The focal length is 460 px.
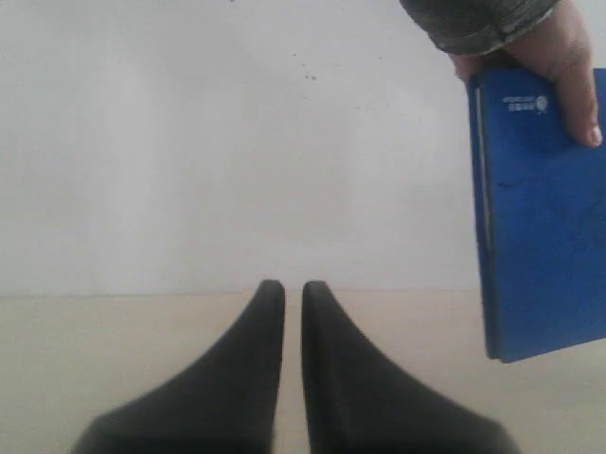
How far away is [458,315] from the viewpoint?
0.66 metres

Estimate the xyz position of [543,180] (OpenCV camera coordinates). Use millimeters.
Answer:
(179, -19, 347)

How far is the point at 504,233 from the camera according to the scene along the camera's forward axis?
33.7cm

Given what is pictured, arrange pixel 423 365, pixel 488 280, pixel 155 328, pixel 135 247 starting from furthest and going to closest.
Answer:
pixel 135 247, pixel 155 328, pixel 423 365, pixel 488 280

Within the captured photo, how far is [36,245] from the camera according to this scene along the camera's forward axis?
693 millimetres

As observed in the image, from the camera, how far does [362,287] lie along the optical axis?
731 millimetres

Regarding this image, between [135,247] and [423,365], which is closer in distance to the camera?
[423,365]

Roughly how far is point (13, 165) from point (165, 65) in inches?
10.17

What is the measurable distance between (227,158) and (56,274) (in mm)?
317

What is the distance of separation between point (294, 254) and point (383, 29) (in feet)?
1.13

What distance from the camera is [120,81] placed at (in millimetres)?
636

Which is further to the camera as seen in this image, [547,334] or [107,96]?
[107,96]

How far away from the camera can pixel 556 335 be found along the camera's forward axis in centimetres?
36.8

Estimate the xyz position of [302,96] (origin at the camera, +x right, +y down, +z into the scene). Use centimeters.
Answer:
(0.2, -15.4, 65.0)

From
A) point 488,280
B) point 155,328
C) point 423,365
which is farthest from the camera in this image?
point 155,328

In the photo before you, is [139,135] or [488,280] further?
[139,135]

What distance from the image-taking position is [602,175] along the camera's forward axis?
1.194ft

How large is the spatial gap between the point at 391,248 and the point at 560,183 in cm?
37.5

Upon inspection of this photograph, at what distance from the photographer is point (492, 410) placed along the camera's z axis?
1.529 feet

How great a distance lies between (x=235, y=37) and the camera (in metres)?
0.63

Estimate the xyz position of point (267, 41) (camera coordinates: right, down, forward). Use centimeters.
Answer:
(-4.5, -22.2, 63.0)

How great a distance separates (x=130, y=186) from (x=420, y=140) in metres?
0.42

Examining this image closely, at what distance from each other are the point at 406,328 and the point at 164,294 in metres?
0.36
